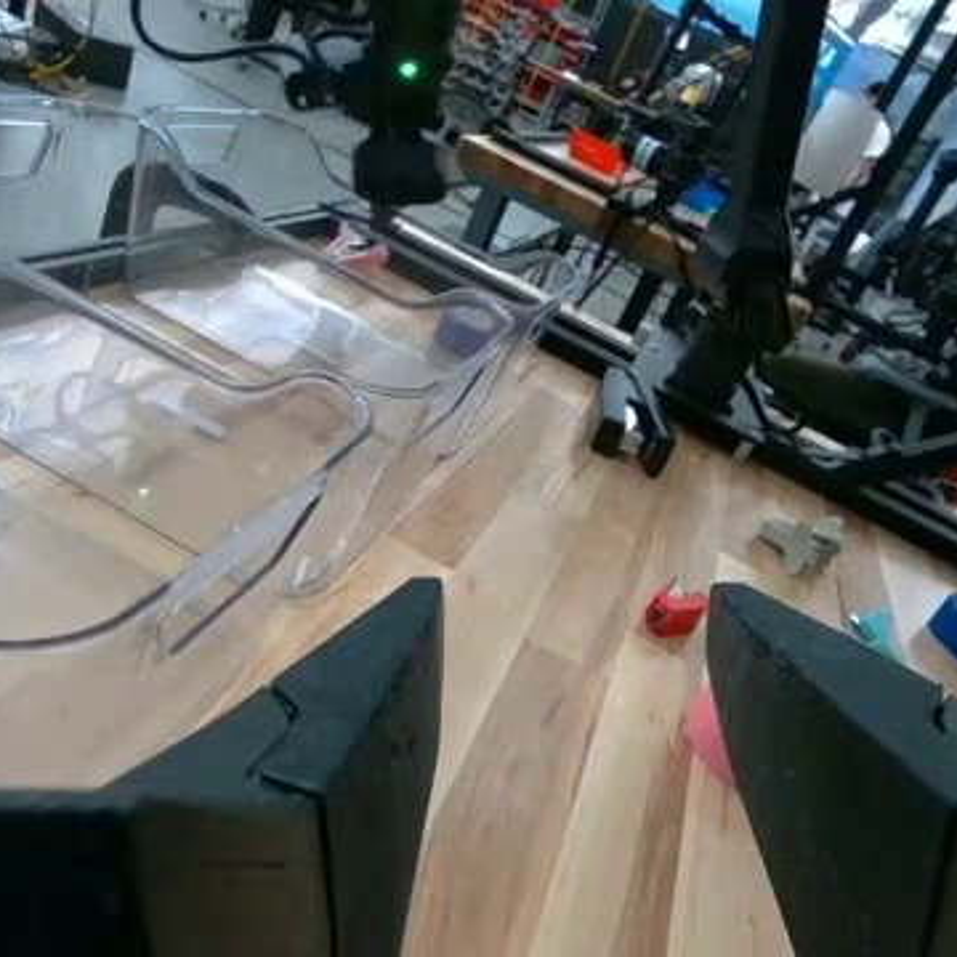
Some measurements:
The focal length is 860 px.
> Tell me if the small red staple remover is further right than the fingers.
yes
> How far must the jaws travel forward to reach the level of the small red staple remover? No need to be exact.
30 centimetres
